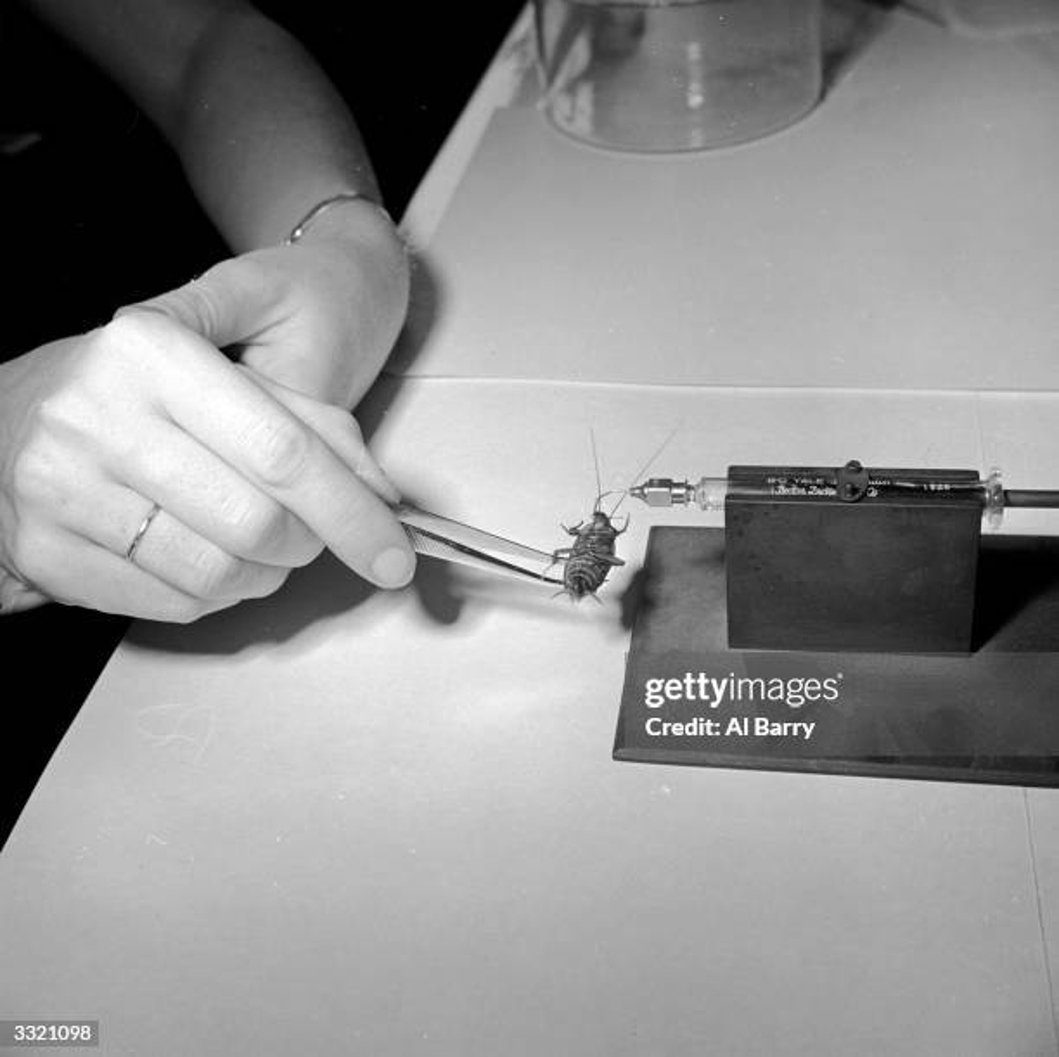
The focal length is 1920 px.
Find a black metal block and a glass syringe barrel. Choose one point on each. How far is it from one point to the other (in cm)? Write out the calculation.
Black metal block: at (852, 568), depth ≈ 53.1 cm
Glass syringe barrel: at (829, 486), depth ≈ 52.1 cm
Difference across the image ≈ 2.4 cm
Depth difference = 53.1 − 52.1 = 1.0 cm
Distance = √(difference across the image² + depth difference²) = √(2.4² + 1.0²) = 2.6 cm
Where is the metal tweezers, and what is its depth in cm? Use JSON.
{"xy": [473, 545], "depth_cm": 59.4}
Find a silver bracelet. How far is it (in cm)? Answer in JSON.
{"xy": [327, 206], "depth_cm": 72.2}
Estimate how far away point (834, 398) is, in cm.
65.3
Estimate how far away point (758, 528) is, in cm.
52.8
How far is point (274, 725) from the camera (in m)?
0.562
